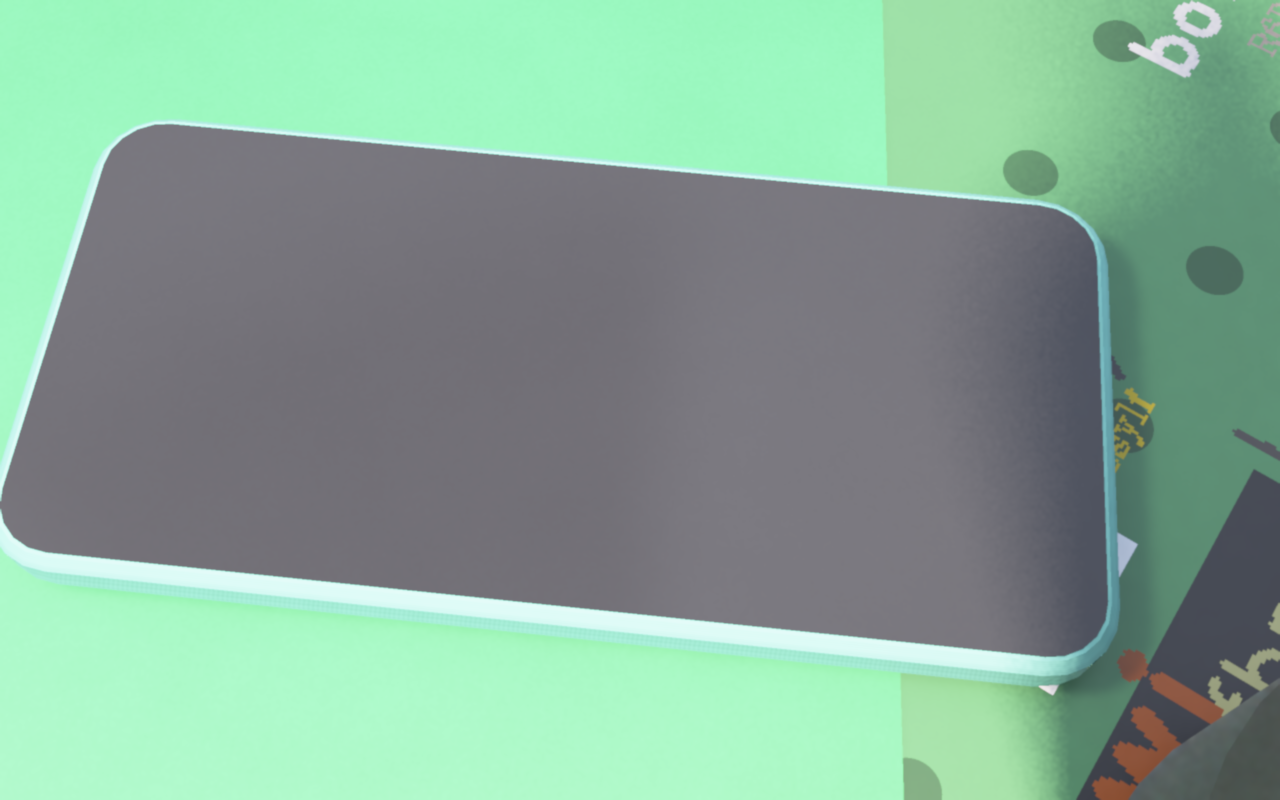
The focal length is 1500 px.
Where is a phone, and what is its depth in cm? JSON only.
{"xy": [578, 402], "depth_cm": 20.3}
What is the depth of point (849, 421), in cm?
20.2
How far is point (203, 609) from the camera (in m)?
0.198
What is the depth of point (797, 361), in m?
0.206
